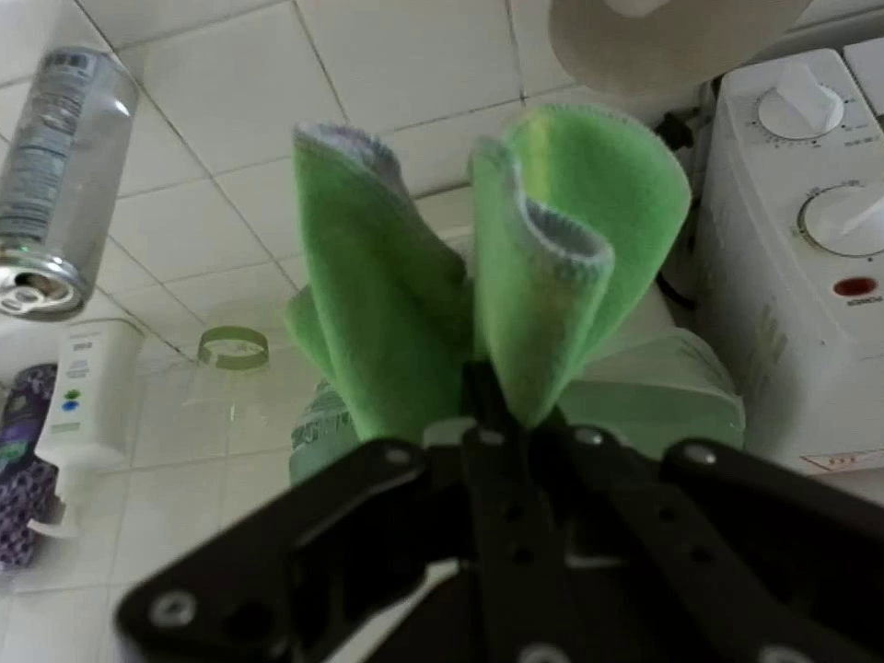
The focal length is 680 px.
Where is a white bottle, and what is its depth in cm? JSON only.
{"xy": [88, 395], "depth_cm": 61.2}
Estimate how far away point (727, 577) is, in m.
0.08
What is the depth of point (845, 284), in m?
0.32
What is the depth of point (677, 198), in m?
0.16
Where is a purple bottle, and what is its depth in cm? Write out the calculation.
Position in the image: (15, 460)
Opposite edges: (7, 573), (48, 363)
Size in the image = √((48 - 7)² + (573 - 363)²) = 214 px
Physical size ≈ 21.1 cm
Depth = focal length × physical size / size in the image = 680 × 21.1 / 214 = 67.0 cm
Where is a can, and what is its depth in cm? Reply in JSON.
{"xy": [52, 176], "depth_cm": 33.2}
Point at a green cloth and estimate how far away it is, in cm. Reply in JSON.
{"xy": [393, 304], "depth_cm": 17.0}
